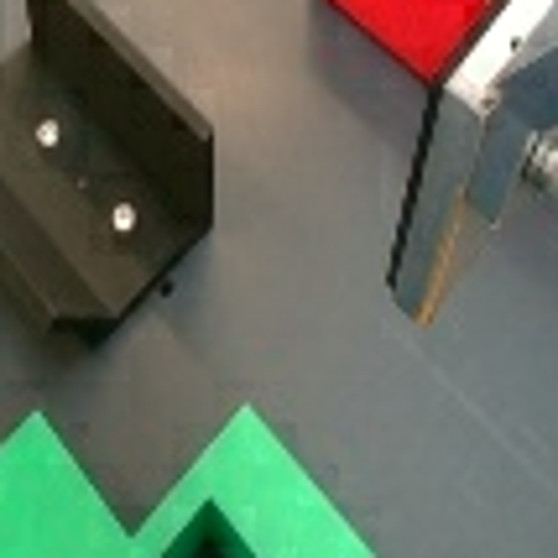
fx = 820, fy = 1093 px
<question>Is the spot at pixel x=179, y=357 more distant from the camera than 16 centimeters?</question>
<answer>Yes.</answer>
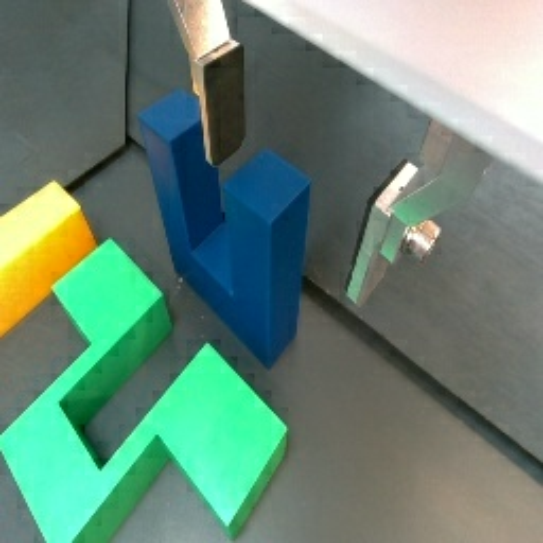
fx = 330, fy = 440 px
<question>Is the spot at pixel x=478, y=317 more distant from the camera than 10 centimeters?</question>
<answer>Yes.</answer>
